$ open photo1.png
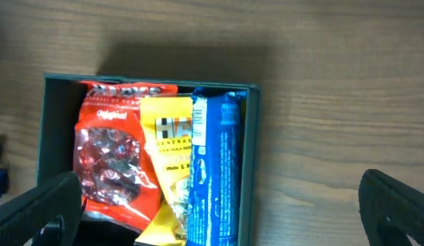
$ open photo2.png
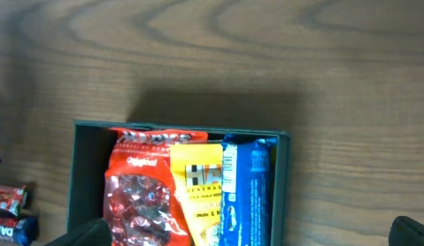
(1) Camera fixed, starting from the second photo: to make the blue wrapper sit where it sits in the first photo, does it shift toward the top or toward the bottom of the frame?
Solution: toward the top
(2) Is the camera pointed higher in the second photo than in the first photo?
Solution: yes
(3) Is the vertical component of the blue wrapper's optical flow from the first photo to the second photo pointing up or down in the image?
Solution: down
